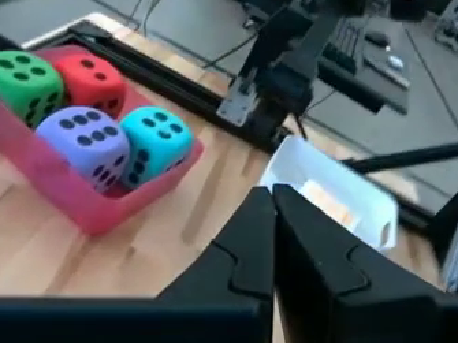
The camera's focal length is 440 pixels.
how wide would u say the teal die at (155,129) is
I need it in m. Approximately 0.072 m
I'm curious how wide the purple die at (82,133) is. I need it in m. Approximately 0.098 m
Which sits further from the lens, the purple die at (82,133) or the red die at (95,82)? The red die
